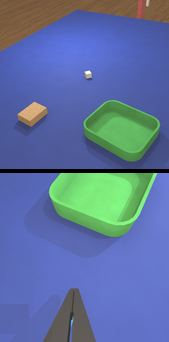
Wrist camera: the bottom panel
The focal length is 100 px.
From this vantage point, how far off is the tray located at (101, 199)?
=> It's roughly 0.202 m from the lens.
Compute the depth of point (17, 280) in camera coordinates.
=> Looks like 0.161 m.
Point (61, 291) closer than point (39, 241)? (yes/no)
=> yes
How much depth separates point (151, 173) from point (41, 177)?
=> 0.031 m, approximately.
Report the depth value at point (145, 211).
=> The camera is 0.192 m from point (145, 211).
